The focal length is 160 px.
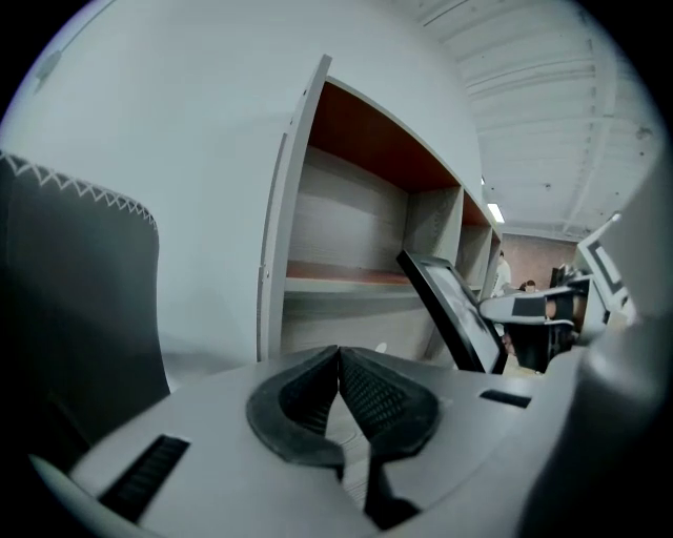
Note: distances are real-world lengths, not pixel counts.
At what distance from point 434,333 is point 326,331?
0.494m

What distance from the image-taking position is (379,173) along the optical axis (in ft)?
0.976

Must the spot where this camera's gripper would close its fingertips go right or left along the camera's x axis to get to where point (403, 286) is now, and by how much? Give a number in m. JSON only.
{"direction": "right", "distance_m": 0.080}

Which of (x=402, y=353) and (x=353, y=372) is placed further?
(x=402, y=353)

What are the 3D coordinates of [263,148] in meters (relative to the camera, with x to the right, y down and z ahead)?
(-0.115, -0.188, 0.200)

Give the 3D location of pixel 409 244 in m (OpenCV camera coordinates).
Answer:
(0.175, -0.059, 0.362)

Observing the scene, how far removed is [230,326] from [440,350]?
69.0cm

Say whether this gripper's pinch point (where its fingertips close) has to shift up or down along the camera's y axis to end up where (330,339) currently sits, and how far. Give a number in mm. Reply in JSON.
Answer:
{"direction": "down", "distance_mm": 99}

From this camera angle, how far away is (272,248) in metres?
0.124

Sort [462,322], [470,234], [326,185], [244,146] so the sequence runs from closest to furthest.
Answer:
[462,322]
[244,146]
[326,185]
[470,234]

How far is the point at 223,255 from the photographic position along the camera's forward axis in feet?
0.677

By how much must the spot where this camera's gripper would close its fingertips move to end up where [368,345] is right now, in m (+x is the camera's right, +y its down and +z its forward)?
(0.074, 0.146, 0.276)

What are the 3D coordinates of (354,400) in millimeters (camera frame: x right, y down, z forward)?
(12, 86, 86)

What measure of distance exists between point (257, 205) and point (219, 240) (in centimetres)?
7.6

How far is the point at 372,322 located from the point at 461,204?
32.5 centimetres

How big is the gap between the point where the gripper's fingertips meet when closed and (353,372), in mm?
26

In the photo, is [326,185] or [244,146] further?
[326,185]

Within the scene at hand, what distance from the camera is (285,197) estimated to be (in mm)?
115

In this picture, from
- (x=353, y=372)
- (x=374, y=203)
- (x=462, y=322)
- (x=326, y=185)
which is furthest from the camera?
(x=374, y=203)

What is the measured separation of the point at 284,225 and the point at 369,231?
0.235m

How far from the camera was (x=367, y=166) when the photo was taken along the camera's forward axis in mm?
278

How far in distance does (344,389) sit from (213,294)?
8.98 inches

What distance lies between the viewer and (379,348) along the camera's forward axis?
0.411 m

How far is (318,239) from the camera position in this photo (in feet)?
0.890

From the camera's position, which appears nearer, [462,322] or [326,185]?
[462,322]

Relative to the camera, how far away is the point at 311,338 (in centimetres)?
29.9

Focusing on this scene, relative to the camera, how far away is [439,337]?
53.5cm
